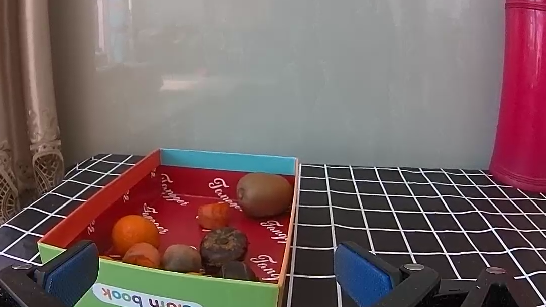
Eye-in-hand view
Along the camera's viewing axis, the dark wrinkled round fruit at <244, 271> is 23 cm out.
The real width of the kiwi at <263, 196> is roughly 6 cm.
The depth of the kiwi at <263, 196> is 38 cm.
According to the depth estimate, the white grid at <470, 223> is 36 cm from the camera.
